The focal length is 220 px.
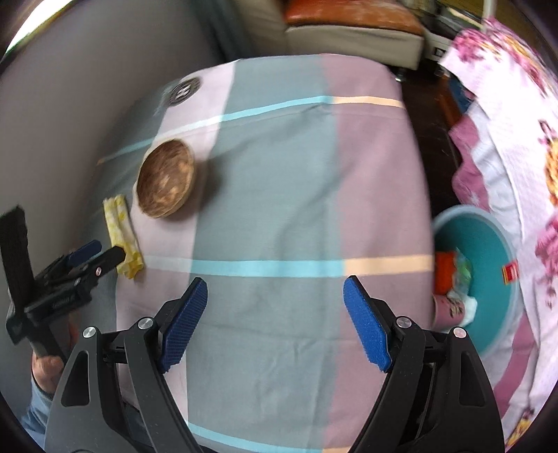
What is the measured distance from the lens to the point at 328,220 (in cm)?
19.8

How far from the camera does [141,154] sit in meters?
0.299

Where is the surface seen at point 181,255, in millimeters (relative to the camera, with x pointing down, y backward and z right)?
(34, -224, -107)

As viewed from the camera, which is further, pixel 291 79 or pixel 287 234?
pixel 291 79

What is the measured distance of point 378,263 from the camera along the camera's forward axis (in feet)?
0.577

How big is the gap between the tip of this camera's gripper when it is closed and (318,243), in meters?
0.078

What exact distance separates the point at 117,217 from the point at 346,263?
0.297 m

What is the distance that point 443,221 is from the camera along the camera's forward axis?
219 mm

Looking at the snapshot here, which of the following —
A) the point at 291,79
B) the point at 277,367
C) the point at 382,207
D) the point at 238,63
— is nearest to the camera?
the point at 277,367

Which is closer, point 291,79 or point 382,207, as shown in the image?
point 382,207

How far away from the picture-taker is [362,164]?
20.6 centimetres

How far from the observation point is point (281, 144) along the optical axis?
23.4 cm

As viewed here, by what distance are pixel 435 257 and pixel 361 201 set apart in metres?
0.208

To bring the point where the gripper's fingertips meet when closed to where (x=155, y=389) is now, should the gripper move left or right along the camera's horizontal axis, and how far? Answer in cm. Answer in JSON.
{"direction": "left", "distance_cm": 3.6}

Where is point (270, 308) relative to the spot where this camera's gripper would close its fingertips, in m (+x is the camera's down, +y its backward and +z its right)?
(0.040, -0.057, -0.006)

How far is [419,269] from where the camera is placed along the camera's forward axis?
165mm

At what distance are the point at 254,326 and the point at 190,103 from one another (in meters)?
0.354

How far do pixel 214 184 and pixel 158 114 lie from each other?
0.242 metres

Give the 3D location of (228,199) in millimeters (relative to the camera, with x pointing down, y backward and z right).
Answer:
(-28, -229, -52)

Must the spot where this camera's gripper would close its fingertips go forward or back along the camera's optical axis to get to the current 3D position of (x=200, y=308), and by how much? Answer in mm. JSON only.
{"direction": "back", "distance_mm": 25}

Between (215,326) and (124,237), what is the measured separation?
16.8cm

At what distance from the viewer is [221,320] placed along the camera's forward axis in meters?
0.192

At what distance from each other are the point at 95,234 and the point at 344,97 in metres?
0.449

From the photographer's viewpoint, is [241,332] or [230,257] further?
[230,257]

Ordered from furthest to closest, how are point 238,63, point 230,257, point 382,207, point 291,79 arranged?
1. point 238,63
2. point 291,79
3. point 230,257
4. point 382,207

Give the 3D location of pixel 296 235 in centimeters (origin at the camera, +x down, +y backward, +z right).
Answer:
(0.9, -20.0, 2.0)

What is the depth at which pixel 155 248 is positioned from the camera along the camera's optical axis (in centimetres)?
23.5
